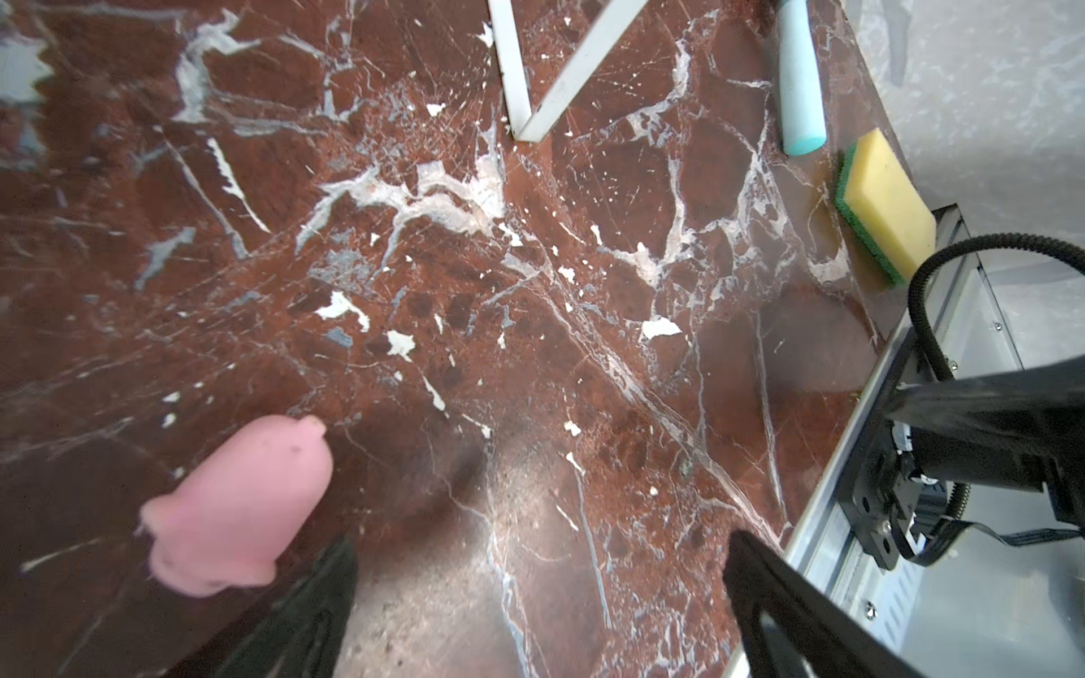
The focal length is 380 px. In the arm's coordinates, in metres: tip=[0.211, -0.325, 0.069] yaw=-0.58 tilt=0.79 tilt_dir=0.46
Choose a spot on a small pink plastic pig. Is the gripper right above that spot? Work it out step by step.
Small pink plastic pig: pixel (231, 516)
Going straight down, the gripper lands at: (465, 507)
Error right in the image: about -0.068 m
Error up in the image: about 0.009 m (measured parallel to the ground, though from here the point appears below the landing spot)
Image right, in the arm's axes = (cos(yaw), sin(yaw)) = (cos(-0.58), sin(-0.58)) = (0.836, -0.548)
Image up, in the arm's axes = (-sin(yaw), cos(yaw)) = (0.548, 0.836)
Move = error right * image right + error up * image up = -0.068 * (0.836, -0.548) + 0.009 * (0.548, 0.836) = (-0.052, 0.045) m
Goal = tip + move = (0.211, -0.325) + (-0.052, 0.045) = (0.159, -0.280) m
Distance to move = sqrt((-0.052)^2 + 0.045^2) = 0.069 m
Lined up (within 0.02 m)? 0.069 >= 0.02, so no
